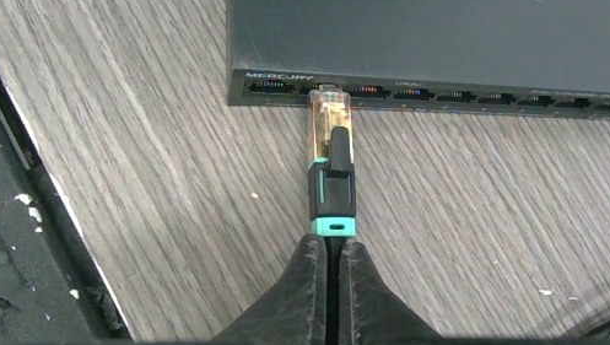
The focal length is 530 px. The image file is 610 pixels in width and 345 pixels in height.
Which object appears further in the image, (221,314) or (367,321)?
(221,314)

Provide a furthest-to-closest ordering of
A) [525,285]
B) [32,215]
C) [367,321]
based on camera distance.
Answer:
[525,285]
[32,215]
[367,321]

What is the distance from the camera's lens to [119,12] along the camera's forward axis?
16.5 cm

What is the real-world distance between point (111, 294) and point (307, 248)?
0.055 m

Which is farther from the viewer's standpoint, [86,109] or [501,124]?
[501,124]

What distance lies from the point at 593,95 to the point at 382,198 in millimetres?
76

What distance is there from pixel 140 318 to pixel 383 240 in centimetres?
7.3

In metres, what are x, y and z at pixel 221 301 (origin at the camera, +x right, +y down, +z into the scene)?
(-0.023, 0.036, 0.149)

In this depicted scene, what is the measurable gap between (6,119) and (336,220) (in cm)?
9.4

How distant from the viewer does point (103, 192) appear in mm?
151

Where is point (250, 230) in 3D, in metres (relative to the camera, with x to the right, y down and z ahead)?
(-0.015, 0.017, 0.155)

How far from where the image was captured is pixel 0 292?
0.460 ft

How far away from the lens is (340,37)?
14.9 centimetres

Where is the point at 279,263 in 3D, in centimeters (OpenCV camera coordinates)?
(-0.7, 2.6, 15.4)

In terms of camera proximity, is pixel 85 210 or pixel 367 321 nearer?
pixel 367 321

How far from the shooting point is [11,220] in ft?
0.472

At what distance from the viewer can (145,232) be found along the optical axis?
0.150 metres

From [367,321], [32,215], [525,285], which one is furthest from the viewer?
[525,285]

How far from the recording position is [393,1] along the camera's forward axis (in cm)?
15.6

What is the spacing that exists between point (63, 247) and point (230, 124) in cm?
5.7

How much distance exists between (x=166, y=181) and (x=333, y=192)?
4.9 cm

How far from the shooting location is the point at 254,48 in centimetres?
14.3

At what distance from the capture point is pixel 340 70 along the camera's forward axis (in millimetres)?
147
